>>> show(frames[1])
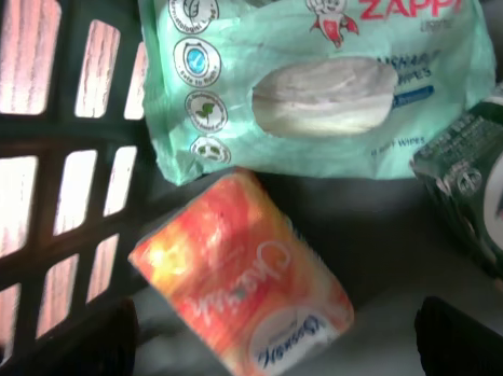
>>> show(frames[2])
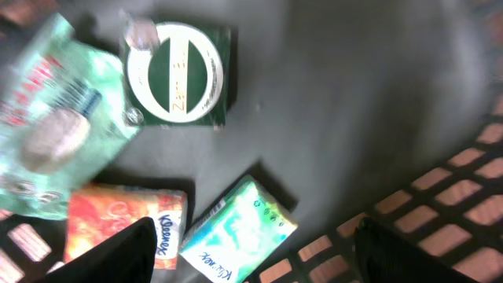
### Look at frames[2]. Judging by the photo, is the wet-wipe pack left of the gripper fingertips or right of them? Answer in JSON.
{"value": "left"}

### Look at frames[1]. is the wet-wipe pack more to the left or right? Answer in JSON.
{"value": "right"}

